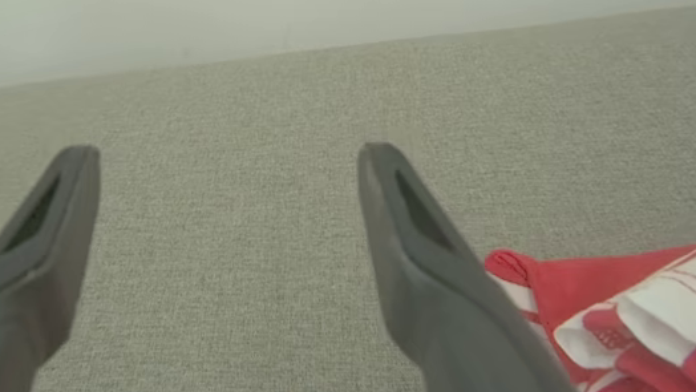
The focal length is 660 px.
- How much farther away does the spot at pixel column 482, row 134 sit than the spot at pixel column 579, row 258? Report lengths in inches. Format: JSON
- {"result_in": 3.4}
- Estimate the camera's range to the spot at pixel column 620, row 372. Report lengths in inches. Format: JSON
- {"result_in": 8.0}
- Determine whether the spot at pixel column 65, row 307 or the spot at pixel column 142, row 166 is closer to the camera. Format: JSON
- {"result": "spot at pixel column 65, row 307"}
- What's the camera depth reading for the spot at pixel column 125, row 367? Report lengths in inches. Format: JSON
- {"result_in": 10.3}
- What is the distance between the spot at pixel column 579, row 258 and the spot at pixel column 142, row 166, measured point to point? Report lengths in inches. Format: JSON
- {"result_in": 8.7}
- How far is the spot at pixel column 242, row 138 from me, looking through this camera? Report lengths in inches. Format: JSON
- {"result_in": 14.4}
